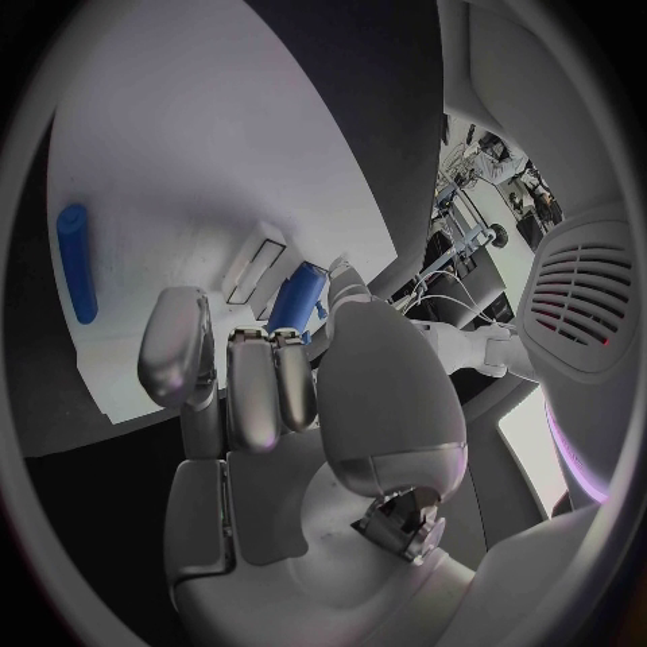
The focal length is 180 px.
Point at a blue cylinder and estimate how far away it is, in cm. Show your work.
Pixel: (297, 297)
Edge pixels: (279, 293), (314, 309)
Size in the image = √((314 - 279)² + (309 - 293)²) = 38 px
Real size ≈ 3.0 cm
Distance from the camera = focal length × real size / size in the image = 180 × 3.0 / 38 = 14.2 cm
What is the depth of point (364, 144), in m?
0.097
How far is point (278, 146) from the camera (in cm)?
7.3
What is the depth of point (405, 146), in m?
0.113
